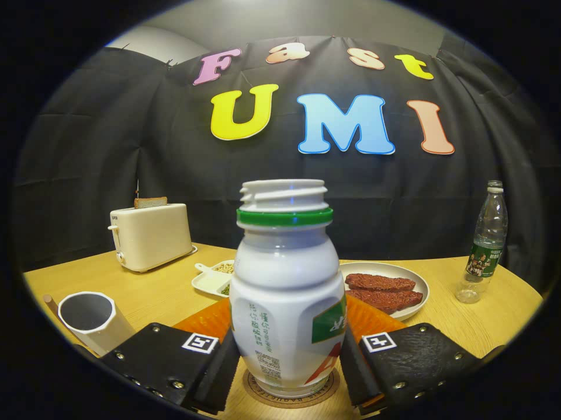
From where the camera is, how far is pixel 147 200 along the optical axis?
1.435ft

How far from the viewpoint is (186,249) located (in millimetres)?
509

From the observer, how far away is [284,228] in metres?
0.07

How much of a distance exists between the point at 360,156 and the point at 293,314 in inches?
23.87

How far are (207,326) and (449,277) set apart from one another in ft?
1.37

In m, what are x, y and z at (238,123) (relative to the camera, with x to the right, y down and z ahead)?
(-0.169, -0.391, 0.675)

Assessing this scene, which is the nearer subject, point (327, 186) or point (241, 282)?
point (241, 282)

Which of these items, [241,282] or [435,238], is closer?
[241,282]

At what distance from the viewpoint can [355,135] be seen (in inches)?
21.88

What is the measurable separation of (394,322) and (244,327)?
83 millimetres

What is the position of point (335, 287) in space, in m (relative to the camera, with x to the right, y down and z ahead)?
(0.023, 0.038, 0.072)

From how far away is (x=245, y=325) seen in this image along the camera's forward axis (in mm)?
69

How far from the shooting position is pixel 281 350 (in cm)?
6.2

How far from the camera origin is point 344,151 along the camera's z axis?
0.57 meters

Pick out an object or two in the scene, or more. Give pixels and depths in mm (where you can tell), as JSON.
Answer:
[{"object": "round cork coaster", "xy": [291, 402]}, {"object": "white plate", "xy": [424, 284], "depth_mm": 213}, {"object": "cream toaster", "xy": [150, 236], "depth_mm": 387}, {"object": "orange mat", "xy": [205, 321], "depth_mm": 86}, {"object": "white juice bottle", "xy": [286, 291], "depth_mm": 66}, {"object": "small white dish", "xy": [211, 280], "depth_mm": 330}]

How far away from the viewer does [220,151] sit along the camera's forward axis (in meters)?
0.70

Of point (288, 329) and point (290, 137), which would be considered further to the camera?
point (290, 137)

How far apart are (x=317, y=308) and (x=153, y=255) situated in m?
0.47
